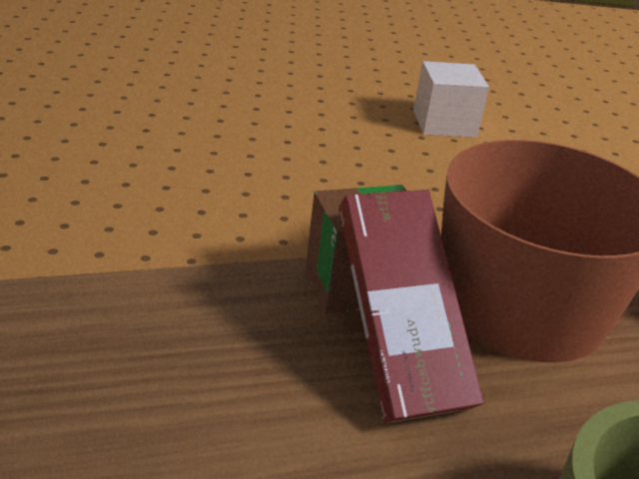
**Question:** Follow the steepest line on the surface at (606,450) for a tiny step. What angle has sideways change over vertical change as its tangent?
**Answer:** 0°.

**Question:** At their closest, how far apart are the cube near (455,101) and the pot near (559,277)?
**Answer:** 5.9 inches.

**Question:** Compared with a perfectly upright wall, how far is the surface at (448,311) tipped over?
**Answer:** 56°.

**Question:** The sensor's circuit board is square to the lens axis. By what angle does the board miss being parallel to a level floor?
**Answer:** 56°.

